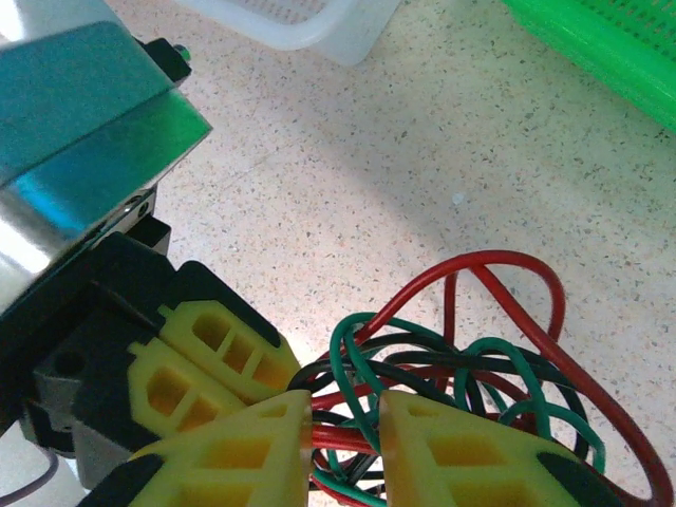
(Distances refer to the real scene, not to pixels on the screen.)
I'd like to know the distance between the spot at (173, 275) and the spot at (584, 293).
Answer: ~24.2 cm
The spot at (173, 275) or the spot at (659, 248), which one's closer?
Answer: The spot at (173, 275)
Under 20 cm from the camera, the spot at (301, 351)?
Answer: No
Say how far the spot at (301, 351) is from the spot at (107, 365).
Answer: ~23.1 cm
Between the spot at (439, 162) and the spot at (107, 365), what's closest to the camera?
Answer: The spot at (107, 365)
